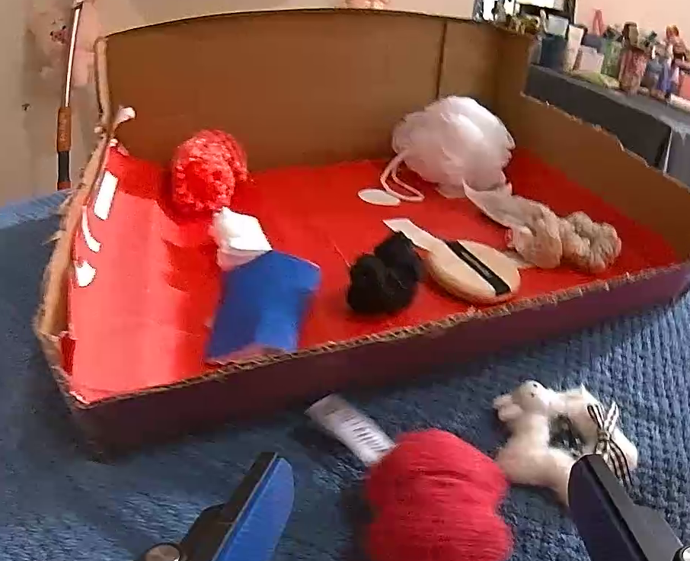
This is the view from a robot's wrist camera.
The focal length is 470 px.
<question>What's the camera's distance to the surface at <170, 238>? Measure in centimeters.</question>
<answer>Close to 28.6 centimeters.</answer>
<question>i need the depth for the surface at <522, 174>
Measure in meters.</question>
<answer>About 0.391 meters.</answer>
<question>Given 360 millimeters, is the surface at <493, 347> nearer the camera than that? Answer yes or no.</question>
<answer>Yes.</answer>
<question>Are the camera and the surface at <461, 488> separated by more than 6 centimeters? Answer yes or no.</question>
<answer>Yes.</answer>
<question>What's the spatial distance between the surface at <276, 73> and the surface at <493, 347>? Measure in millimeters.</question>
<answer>About 272 millimeters.</answer>
